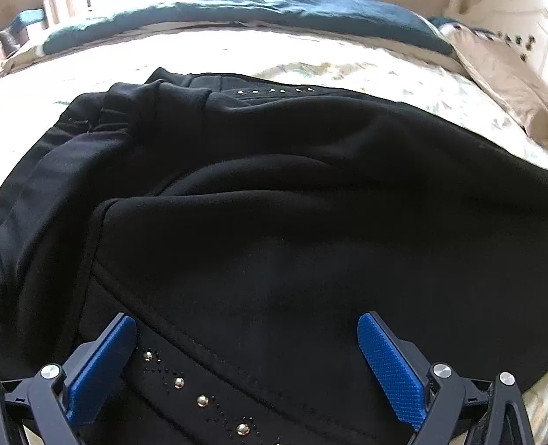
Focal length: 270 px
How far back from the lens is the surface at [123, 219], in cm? 10.9 centimetres
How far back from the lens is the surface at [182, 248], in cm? 11.3 centimetres
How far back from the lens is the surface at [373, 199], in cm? 14.2 centimetres
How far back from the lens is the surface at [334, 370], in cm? 9.3 centimetres
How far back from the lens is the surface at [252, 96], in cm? 23.0 centimetres
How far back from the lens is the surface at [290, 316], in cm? 10.6 centimetres
